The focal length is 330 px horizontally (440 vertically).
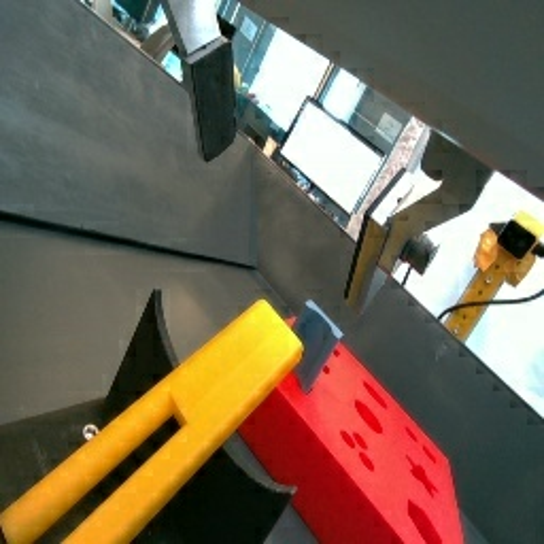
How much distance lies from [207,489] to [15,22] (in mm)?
363

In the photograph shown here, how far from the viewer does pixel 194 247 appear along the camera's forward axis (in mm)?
495

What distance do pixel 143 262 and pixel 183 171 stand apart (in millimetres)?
146

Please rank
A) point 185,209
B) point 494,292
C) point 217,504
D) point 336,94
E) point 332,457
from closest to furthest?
point 217,504
point 332,457
point 185,209
point 494,292
point 336,94

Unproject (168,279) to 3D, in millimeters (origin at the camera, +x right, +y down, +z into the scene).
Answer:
(-119, 7, 406)

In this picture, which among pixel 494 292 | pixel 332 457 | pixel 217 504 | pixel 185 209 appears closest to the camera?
pixel 217 504

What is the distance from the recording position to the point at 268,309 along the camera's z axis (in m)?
0.212

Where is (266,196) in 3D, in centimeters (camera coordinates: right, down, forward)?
(0.2, -11.4, 67.3)

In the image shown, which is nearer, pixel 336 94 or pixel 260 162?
pixel 260 162

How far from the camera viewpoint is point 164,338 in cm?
20.1

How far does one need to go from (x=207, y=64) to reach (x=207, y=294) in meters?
0.323

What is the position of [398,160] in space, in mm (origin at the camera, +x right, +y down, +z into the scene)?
(246, -155, 612)

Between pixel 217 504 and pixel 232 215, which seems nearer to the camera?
pixel 217 504

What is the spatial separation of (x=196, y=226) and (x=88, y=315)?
0.248 metres

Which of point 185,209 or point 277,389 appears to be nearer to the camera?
point 277,389

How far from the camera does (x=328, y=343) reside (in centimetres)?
29.1

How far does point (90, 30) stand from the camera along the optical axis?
0.384m

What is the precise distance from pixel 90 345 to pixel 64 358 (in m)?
0.024

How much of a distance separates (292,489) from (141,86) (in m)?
0.428

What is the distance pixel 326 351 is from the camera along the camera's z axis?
29.2 centimetres

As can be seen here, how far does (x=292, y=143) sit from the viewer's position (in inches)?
98.86

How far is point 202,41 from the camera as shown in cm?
13.6

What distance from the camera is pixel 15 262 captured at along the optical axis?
0.264 meters
